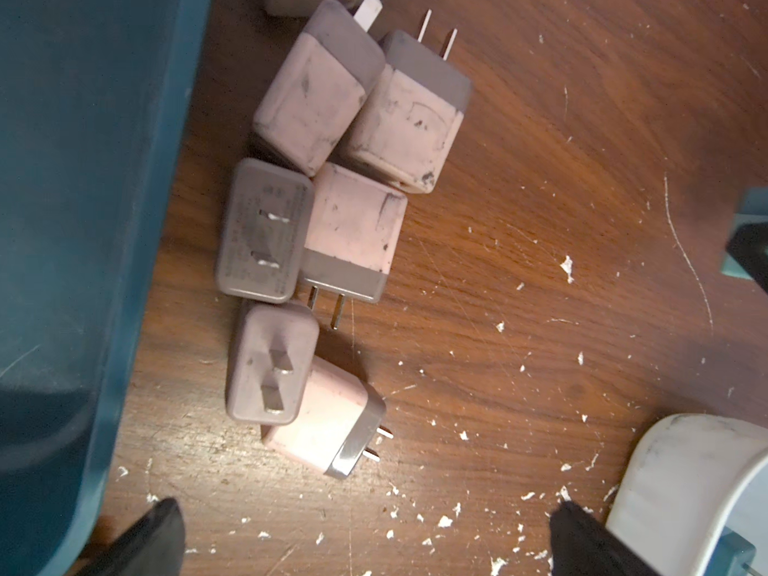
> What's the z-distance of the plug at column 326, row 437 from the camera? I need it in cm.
around 16.5 cm
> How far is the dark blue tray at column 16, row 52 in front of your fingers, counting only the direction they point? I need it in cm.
around 7.9 cm
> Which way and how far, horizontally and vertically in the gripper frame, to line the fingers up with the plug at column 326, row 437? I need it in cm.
left by 1.5 cm, down by 4.4 cm
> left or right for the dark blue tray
left
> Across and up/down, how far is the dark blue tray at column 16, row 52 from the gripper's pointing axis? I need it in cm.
left by 11.4 cm, up by 9.6 cm
